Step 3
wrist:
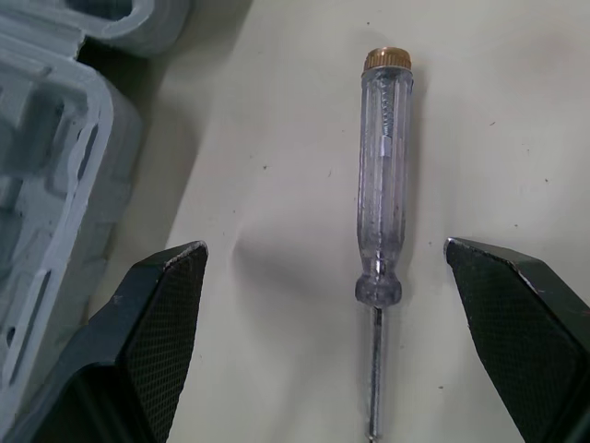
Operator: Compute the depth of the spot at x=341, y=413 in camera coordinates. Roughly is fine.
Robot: around 10 cm
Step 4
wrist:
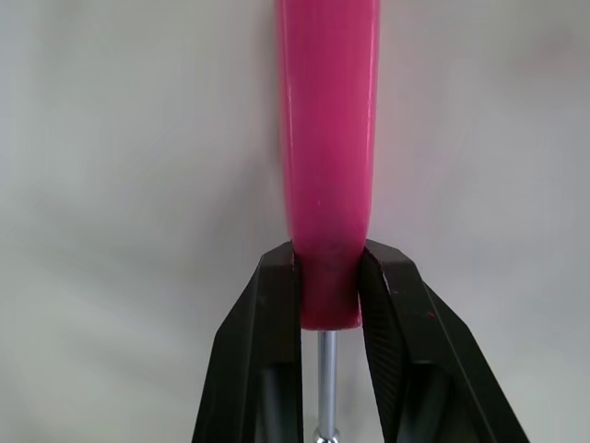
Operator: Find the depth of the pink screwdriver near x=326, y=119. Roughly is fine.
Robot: around 7 cm
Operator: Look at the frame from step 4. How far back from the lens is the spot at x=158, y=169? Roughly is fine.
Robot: around 9 cm
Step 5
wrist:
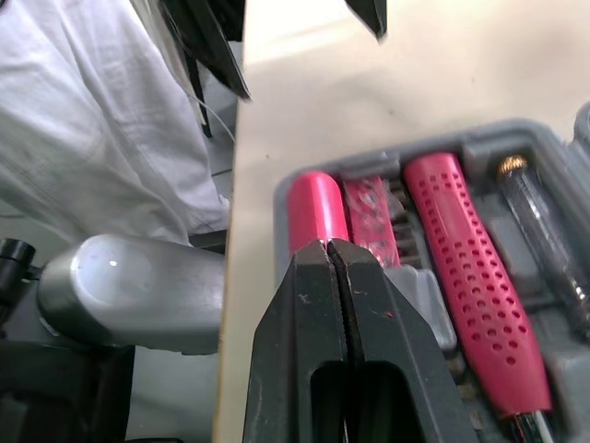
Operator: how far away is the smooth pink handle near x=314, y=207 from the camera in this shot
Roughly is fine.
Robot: around 14 cm
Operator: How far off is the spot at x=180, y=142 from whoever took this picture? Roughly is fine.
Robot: around 78 cm
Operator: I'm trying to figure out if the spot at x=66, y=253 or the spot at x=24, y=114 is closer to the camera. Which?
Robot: the spot at x=66, y=253
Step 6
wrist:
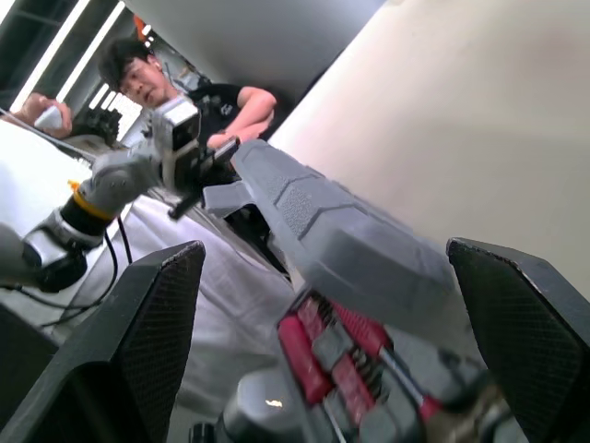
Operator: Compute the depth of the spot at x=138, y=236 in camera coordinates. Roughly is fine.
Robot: around 71 cm
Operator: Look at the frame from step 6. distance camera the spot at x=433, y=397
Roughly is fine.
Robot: around 18 cm
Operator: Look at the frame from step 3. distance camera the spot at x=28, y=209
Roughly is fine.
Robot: around 11 cm
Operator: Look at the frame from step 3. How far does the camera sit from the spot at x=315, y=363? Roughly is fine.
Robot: around 10 cm
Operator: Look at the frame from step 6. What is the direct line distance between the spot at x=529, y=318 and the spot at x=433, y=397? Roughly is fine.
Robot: around 13 cm
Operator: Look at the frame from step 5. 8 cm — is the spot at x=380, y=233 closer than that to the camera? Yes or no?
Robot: no
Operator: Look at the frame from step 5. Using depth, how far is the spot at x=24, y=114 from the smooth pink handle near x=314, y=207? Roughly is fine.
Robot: around 44 cm
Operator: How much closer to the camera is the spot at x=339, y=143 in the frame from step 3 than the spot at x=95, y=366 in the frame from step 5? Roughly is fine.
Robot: 17 cm
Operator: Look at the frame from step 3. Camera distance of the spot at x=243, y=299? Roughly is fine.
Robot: around 11 cm
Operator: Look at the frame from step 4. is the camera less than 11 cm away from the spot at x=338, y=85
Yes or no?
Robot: yes
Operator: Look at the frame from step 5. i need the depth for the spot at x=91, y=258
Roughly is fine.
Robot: around 27 cm
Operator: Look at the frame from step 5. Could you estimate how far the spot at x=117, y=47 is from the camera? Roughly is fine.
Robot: around 58 cm
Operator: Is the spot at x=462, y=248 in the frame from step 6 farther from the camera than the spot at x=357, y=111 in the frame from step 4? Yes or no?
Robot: yes
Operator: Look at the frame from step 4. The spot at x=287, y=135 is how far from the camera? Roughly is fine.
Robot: around 8 cm
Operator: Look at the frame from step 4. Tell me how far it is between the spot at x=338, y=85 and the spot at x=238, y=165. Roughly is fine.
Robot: around 3 cm
